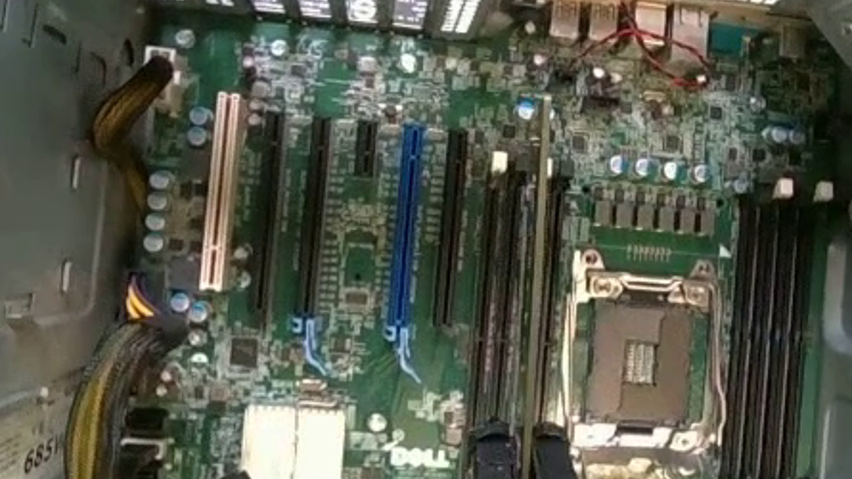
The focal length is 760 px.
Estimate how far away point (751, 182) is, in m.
0.364
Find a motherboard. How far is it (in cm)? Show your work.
Location: (368, 236)
Edges: (142, 275), (734, 275)
Apparent size = 734 - 142 = 592 px
Real size ~ 26.9 cm
Depth = focal length * real size / apparent size = 760 * 26.9 / 592 = 34.5 cm
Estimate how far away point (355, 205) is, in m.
0.344
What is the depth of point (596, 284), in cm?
35.0
